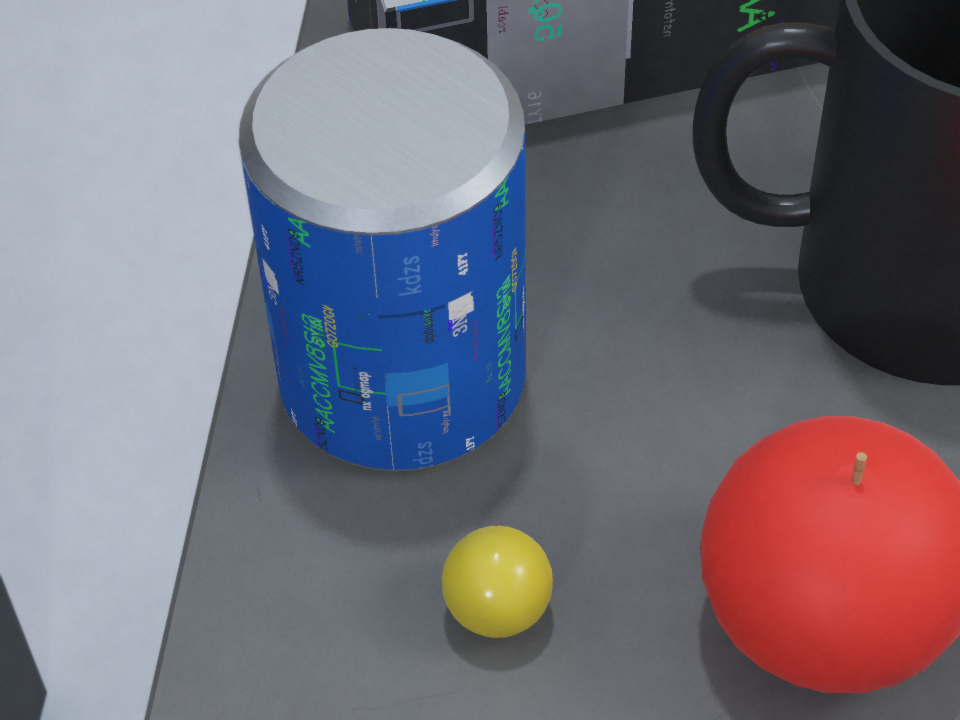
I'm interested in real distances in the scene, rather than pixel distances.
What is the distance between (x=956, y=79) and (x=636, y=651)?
0.205 m

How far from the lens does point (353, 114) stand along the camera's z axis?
0.505 meters

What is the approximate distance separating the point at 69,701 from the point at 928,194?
1.163 m

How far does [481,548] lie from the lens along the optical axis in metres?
0.517

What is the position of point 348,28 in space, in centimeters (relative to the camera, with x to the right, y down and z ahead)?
(-4.6, -11.6, 68.8)

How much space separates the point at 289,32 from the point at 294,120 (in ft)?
5.133

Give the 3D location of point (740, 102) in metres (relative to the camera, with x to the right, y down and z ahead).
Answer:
(0.088, -0.087, 0.661)

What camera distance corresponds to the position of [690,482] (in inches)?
22.24

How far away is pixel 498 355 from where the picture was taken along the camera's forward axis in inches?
21.47

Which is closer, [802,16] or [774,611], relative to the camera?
[774,611]

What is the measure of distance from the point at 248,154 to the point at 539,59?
16.2cm

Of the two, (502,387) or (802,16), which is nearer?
(502,387)

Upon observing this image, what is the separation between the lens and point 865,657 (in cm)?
48.2

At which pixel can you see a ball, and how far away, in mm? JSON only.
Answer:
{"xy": [497, 581], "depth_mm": 513}

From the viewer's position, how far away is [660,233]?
625 millimetres

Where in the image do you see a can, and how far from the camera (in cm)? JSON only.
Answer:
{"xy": [391, 244], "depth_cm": 48.8}

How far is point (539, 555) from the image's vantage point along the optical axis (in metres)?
0.521

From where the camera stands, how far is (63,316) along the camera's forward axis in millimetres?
1803

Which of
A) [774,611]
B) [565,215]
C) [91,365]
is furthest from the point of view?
[91,365]
